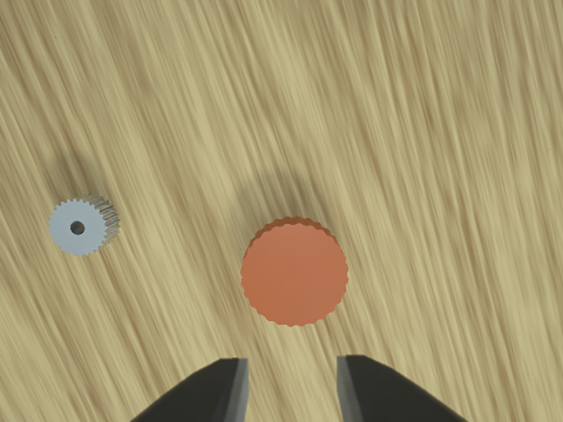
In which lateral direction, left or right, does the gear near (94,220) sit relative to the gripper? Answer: It's left for the gear near (94,220).
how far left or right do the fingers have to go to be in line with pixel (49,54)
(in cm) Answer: Looks like 12.1 centimeters to the left.
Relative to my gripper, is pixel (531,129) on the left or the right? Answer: From what I can see, right.
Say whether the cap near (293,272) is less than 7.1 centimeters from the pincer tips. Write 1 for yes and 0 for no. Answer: 0
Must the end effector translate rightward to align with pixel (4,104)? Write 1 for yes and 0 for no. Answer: 0
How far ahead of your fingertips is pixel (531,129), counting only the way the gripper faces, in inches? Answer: 4.9 inches.
